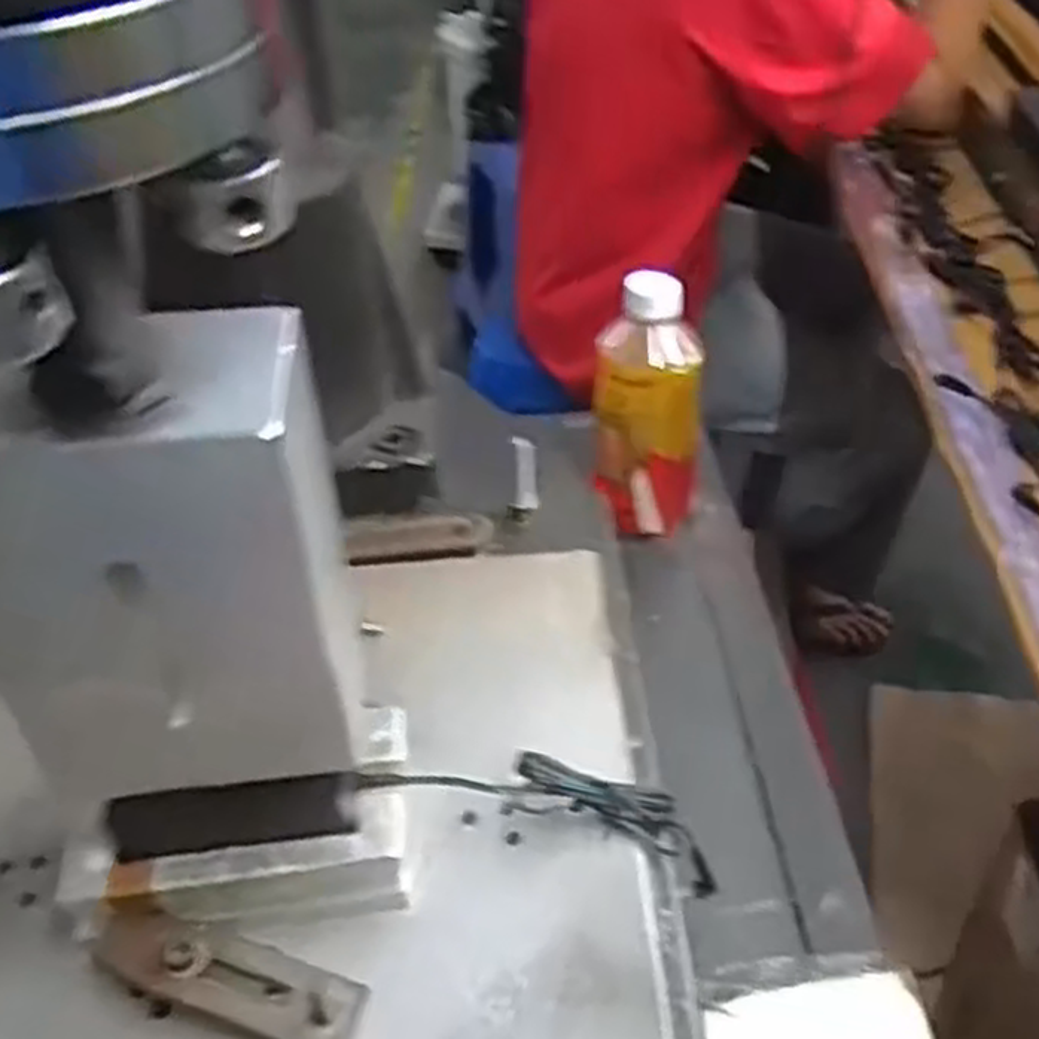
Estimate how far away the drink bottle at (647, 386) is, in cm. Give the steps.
Endpoints: (652, 269), (640, 535)
Actual size ~ 17.7 cm
Size in the image = sqrt((652 - 640)**2 + (535 - 269)**2) = 266 px
Focal length ~ 1120 px
Distance = focal length * actual size / size in the image = 1120 * 17.7 / 266 = 74.5 cm
